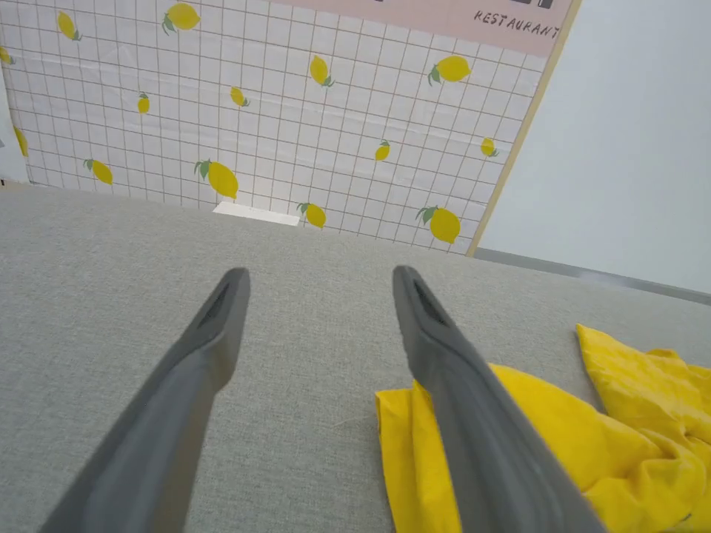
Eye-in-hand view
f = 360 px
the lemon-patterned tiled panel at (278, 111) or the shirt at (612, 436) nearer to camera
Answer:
The shirt
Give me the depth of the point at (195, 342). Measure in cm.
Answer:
Approx. 7.9 cm
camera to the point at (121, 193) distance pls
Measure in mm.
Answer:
Approx. 921 mm
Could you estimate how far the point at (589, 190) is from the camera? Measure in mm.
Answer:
Approx. 1138 mm
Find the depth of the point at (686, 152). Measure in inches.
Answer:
Approx. 42.3 in
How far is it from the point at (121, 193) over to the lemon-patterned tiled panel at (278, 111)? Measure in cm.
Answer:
Approx. 50.3 cm
